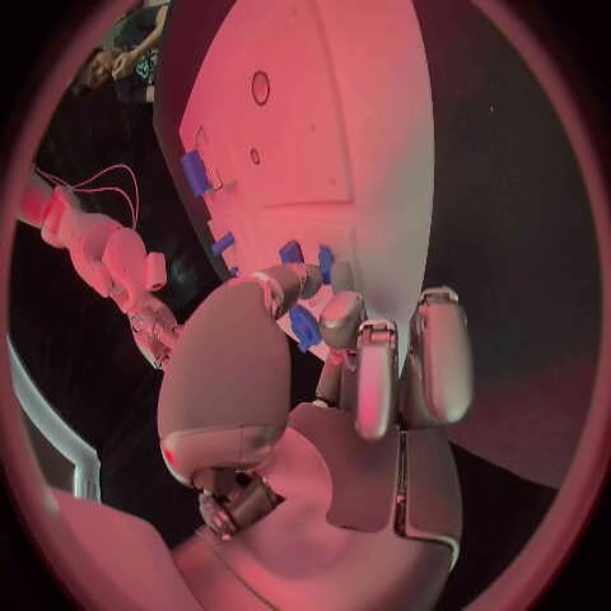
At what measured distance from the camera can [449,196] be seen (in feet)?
0.217

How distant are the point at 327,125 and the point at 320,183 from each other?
3.3 centimetres

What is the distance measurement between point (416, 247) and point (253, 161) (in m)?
0.149

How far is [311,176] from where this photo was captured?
10.9cm

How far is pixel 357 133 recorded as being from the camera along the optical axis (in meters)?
0.078

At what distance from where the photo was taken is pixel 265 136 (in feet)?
0.367

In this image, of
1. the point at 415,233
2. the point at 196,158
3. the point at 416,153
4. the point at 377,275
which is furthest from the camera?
the point at 196,158

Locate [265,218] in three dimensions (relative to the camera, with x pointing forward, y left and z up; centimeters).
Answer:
(18.1, 4.6, 7.9)

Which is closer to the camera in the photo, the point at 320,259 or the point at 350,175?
the point at 350,175

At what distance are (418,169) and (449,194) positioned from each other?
0.067ft

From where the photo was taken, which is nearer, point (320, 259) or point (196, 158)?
point (320, 259)

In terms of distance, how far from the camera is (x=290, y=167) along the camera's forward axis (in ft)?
0.375

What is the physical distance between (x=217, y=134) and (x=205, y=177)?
0.087 m

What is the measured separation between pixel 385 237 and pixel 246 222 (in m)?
0.180

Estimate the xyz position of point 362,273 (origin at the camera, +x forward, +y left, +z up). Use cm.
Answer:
(13.5, -4.5, 2.2)

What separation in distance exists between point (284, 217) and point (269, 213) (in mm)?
24

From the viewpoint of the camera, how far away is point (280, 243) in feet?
0.602

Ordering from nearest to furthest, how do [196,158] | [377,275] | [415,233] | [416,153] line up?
[416,153]
[415,233]
[377,275]
[196,158]

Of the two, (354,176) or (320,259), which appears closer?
(354,176)

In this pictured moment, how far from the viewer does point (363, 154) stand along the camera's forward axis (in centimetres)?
8.4

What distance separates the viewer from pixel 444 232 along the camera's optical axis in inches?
3.06

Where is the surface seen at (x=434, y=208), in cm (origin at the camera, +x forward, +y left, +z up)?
(7.6, -7.3, 4.5)

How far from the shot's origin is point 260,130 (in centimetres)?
11.1
